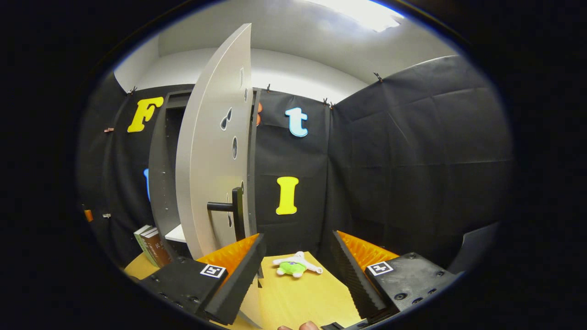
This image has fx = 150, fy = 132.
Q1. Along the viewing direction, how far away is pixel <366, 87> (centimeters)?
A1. 79.5

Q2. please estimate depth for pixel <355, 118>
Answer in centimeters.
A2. 90.1

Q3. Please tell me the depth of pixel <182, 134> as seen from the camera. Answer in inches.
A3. 4.1

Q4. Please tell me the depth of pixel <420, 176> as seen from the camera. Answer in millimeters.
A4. 498

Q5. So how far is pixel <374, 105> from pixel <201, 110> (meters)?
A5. 0.959

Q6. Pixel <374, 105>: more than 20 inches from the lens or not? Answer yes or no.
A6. Yes.

